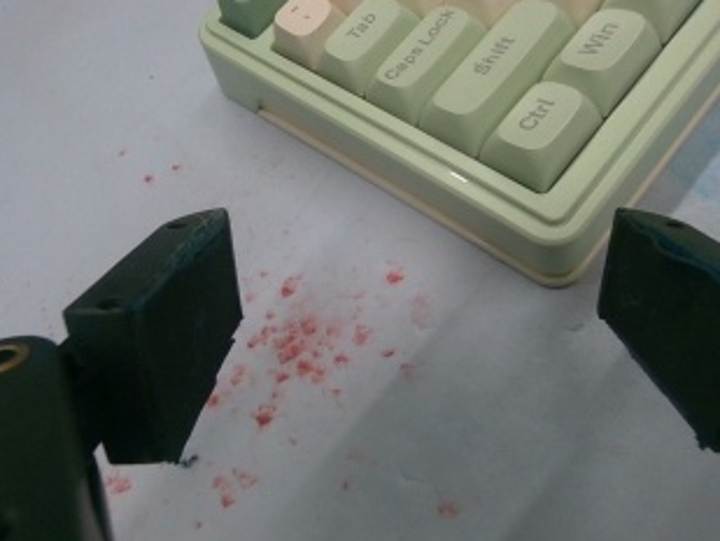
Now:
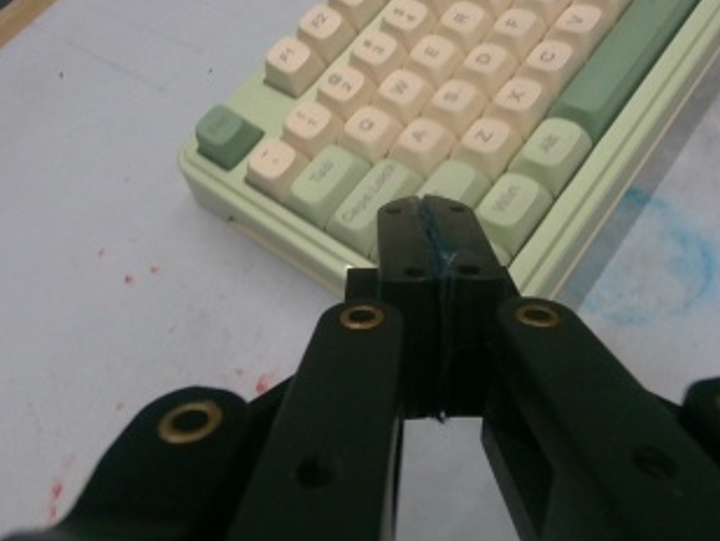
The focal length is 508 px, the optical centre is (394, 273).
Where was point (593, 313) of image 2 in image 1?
[706, 199]
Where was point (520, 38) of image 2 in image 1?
out of view
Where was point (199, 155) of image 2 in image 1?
[221, 25]
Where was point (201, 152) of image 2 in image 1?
[224, 22]
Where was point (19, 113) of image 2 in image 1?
[48, 19]
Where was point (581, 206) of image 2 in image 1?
[701, 51]
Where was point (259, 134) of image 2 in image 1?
out of view
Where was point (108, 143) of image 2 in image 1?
[134, 41]
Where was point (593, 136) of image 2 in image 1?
out of view
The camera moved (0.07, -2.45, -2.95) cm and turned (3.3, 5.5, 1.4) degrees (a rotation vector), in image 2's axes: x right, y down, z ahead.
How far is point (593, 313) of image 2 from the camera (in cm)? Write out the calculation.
Same point in image 1: (706, 199)
Lens distortion: small
Without the rotation = (706, 199) rotated by (-3.3, -5.5, -1.4) degrees = (639, 225)
Parallax in y = 225 − 313 = -88 px
Pixels from centre = 225 − 273 = -48 px
Depth = (focal length × move down − pixels from centre × move ahead) ÷ parallax = (508 × (-2.45) − (-48) × (-2.95)) ÷ (-88) = (-1244.6 − 141.6) ÷ (-88) = -1386.2 ÷ (-88) = 15.8 cm
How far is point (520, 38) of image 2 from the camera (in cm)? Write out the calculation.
Same point in image 1: out of view, so can't triangulate
Estimated depth ≈ 17.4 cm
